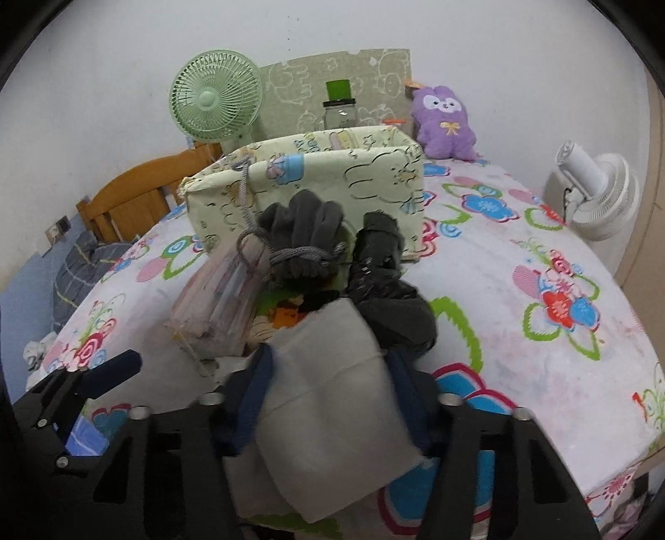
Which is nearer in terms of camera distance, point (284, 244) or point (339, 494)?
point (339, 494)

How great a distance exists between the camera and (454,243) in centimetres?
22.5

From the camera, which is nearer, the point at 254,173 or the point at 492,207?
the point at 254,173

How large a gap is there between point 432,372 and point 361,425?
0.07 meters

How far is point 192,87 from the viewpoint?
13.49 inches

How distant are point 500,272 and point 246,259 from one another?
8.02 inches

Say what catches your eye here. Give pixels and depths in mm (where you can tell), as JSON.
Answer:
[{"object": "black plastic bag", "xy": [385, 266], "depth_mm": 153}, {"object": "white fan", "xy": [598, 195]}, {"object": "folded grey cloth", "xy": [332, 398], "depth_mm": 97}, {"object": "purple plush toy", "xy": [445, 120], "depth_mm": 429}, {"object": "green lid", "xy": [338, 90], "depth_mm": 424}]

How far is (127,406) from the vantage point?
0.13 m

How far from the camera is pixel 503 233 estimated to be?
0.750 feet

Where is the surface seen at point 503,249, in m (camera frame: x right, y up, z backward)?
(0.170, 0.035, -0.208)

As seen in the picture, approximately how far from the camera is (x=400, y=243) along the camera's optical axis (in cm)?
16.7

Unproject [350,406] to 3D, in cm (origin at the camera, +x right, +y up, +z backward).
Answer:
(0.8, -4.8, -9.2)

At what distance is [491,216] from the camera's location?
0.26m

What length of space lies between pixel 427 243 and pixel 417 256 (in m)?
0.04

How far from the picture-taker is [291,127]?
60.4cm

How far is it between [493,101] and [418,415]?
77.4 centimetres

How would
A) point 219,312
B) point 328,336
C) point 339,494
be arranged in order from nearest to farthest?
point 339,494 → point 328,336 → point 219,312

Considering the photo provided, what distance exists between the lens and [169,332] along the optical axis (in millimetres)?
190
